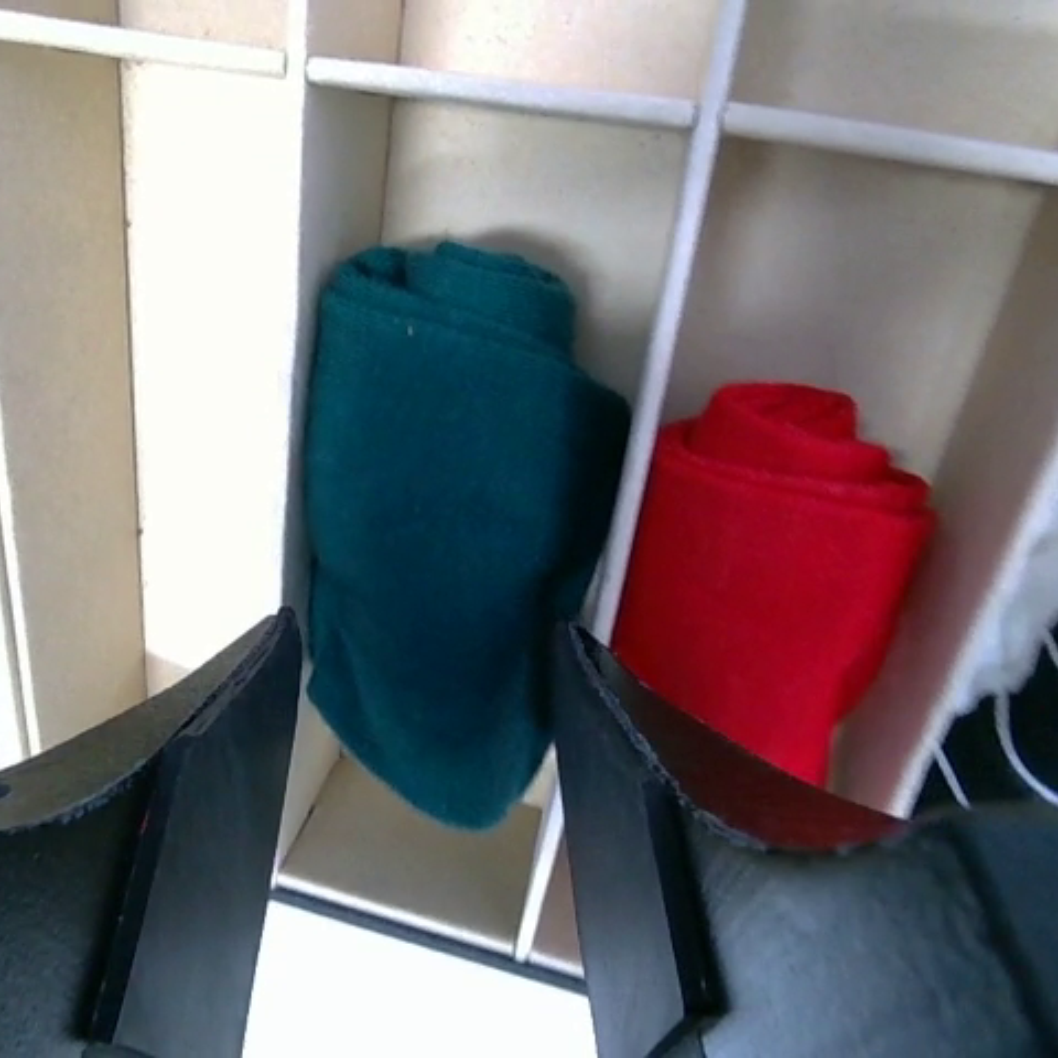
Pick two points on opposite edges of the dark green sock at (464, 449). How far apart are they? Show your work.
True size ≈ 10.0 cm
Edge pixels: (426, 814), (485, 250)
Apparent size = √((485 − 426)² + (814 − 250)²) = 567 px
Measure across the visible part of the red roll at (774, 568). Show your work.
True size ≈ 4.6 cm
Edge pixels: (640, 515), (898, 618)
Apparent size = √((898 − 640)² + (618 − 515)²) = 278 px
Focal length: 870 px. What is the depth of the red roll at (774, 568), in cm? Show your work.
Distance from the camera = focal length × true size ÷ apparent size = 870 × 4.6 ÷ 278 = 14.4 cm
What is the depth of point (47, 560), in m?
0.182
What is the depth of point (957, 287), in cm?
14.9
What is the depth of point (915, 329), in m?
0.153
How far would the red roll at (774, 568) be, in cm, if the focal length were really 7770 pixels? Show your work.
Distance from the camera = focal length × true size ÷ apparent size = 7770 × 4.6 ÷ 278 = 128.6 cm
